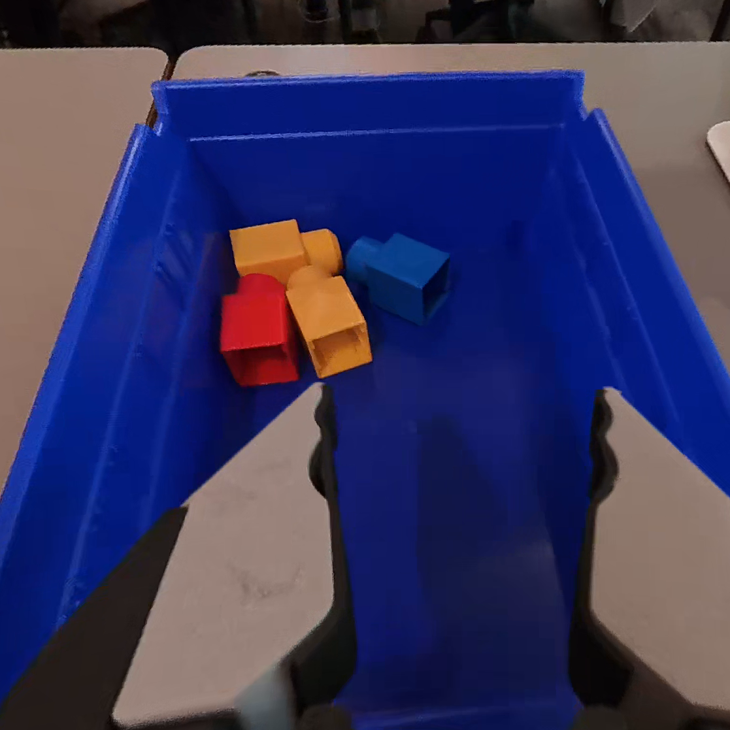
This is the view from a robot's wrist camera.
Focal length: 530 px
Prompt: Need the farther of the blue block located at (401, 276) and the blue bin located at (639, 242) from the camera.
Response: blue block

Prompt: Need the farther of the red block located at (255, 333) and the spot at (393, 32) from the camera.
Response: spot at (393, 32)

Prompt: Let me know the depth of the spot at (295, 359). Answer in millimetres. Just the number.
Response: 301

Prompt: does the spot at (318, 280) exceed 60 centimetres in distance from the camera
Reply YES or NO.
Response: NO

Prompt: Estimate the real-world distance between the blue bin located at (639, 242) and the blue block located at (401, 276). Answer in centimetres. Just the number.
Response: 12.8

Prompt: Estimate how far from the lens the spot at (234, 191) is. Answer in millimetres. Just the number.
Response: 329

